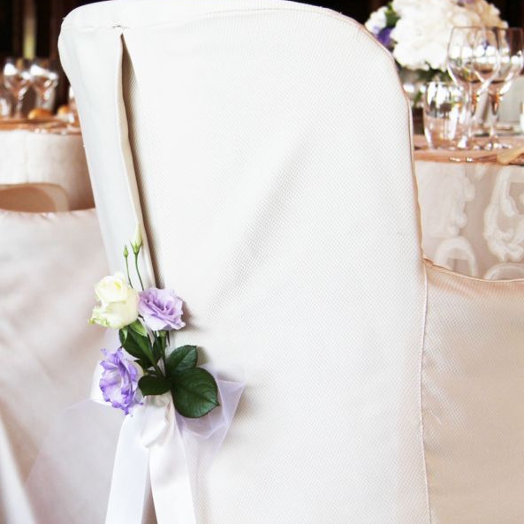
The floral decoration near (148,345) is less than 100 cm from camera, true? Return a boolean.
False
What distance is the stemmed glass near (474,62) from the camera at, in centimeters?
307.2 cm
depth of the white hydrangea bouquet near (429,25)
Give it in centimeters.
353.1 cm
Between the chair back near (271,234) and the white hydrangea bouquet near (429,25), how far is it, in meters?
1.471 m
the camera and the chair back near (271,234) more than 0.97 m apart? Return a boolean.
True
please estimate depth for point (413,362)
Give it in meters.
2.170 m
